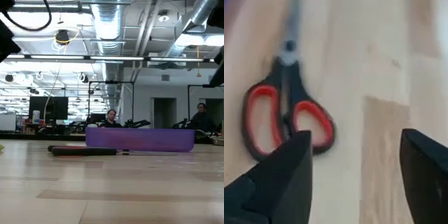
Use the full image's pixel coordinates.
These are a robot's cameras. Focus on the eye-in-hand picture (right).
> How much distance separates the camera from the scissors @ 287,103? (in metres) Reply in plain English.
It's roughly 0.298 m from the lens.
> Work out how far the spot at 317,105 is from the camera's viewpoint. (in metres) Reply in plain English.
Somewhere near 0.301 m.
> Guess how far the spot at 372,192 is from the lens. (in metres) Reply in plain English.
It's about 0.289 m away.
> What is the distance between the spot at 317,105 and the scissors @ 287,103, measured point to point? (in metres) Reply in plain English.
0.025 m
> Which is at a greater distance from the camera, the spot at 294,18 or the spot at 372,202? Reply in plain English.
The spot at 294,18 is the more distant one.
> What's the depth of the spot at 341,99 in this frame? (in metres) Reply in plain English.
0.325 m from the camera.
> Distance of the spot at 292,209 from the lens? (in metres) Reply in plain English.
Roughly 0.074 m from the viewpoint.
